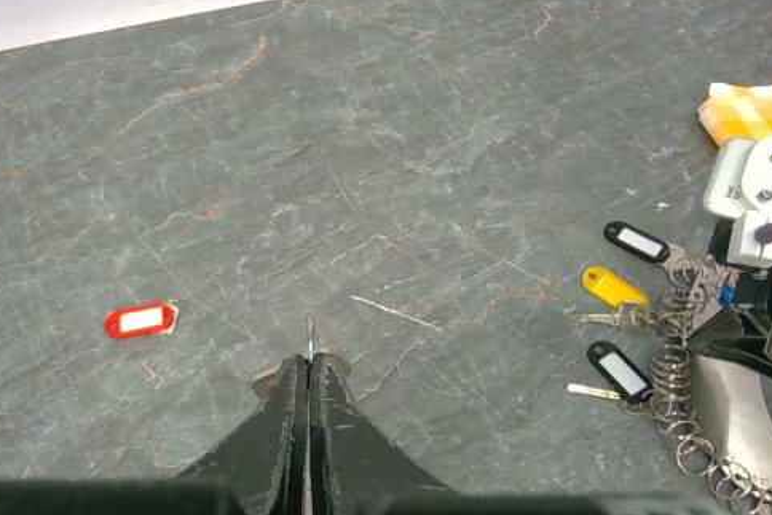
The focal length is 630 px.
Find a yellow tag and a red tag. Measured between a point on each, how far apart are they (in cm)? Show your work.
Yellow tag: at (600, 279), depth: about 44.5 cm
Red tag: at (153, 318), depth: about 44.2 cm
Difference in the image plane: about 31.9 cm
Depth difference = 44.5 - 44.2 = 0.3 cm
Total distance = sqrt(difference in the image plane^2 + depth difference^2) = sqrt(31.9^2 + 0.3^2) = 31.9 cm
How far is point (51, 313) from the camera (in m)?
0.454
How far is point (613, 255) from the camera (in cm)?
45.7
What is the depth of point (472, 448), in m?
0.387
